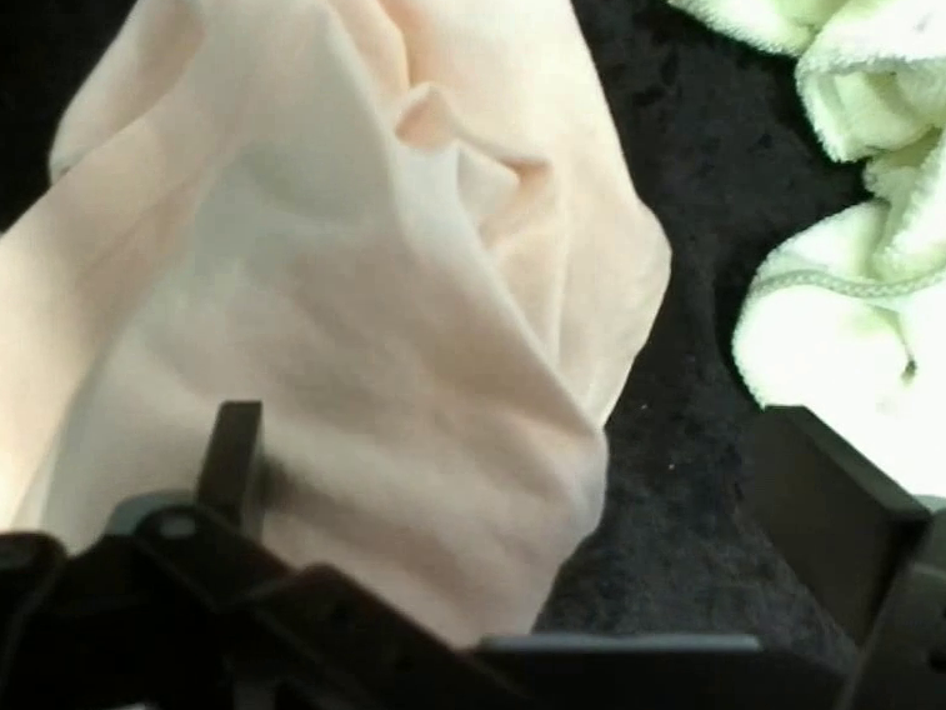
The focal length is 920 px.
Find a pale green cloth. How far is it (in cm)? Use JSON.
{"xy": [936, 91], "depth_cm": 22.6}
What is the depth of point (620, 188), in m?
0.22
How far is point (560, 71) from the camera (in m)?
0.21
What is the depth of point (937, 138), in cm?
23.9
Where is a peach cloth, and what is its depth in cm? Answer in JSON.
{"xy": [335, 266], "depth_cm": 17.3}
